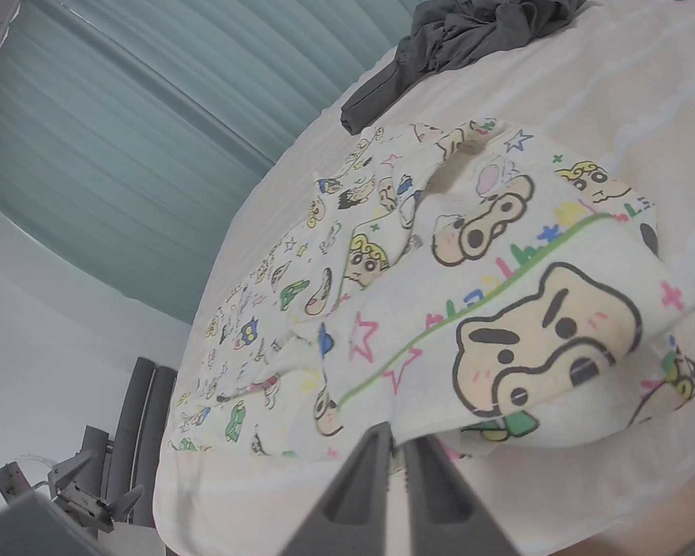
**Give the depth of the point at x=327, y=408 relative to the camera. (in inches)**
That's 5.9 inches.

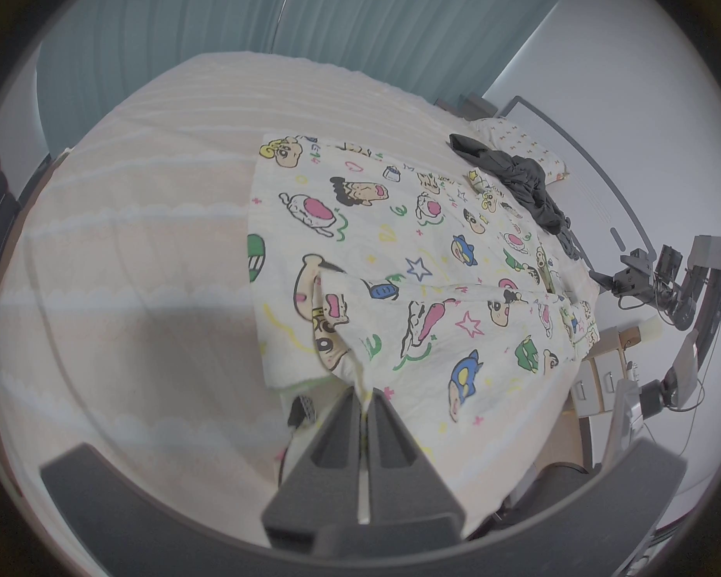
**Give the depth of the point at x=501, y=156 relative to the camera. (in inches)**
That's 18.8 inches.

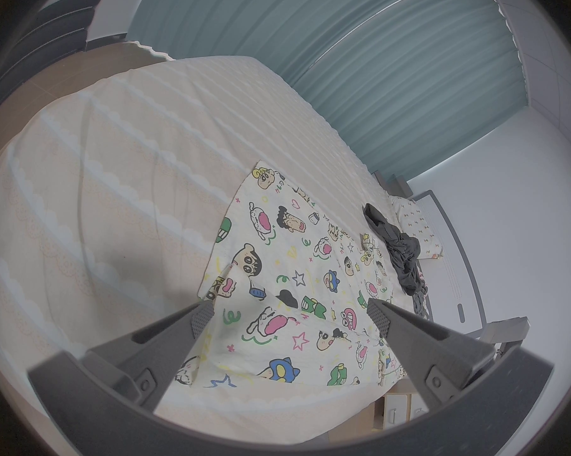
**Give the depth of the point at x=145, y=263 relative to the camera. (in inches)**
That's 4.9 inches.

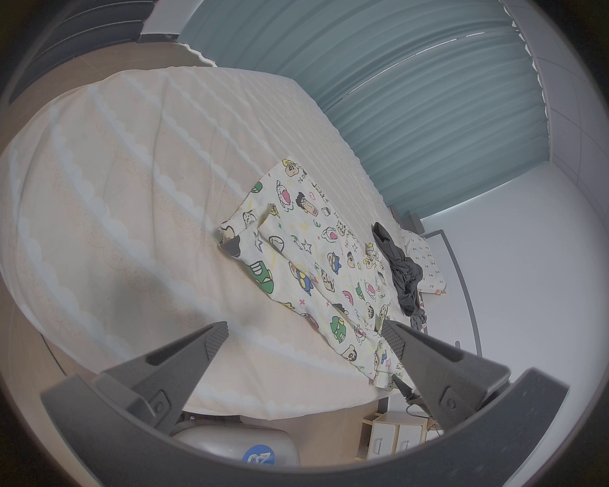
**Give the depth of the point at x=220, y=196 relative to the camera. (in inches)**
That's 7.8 inches.

